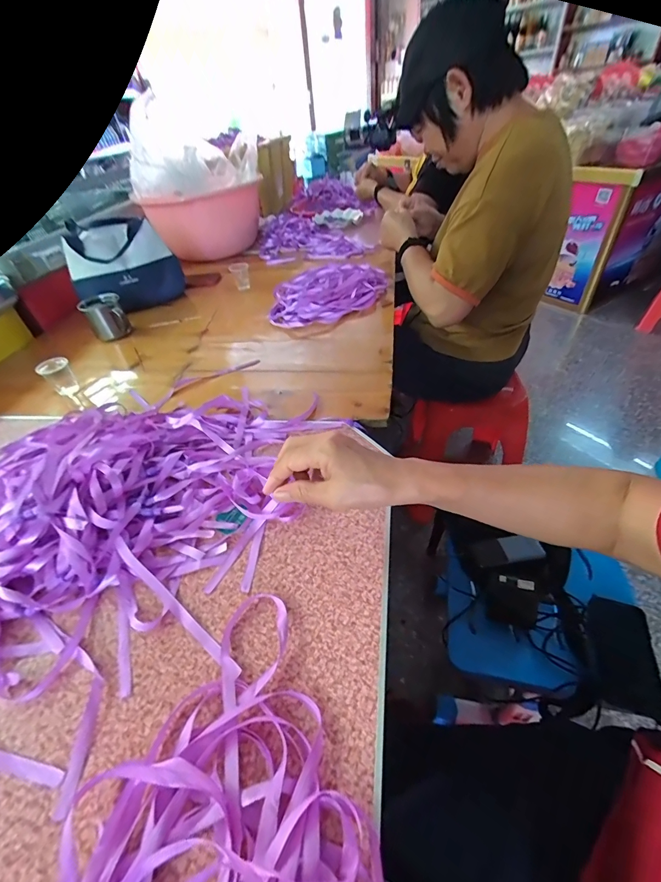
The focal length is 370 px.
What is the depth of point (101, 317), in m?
0.79
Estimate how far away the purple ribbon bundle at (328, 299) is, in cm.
87.3
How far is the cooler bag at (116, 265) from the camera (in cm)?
92.7
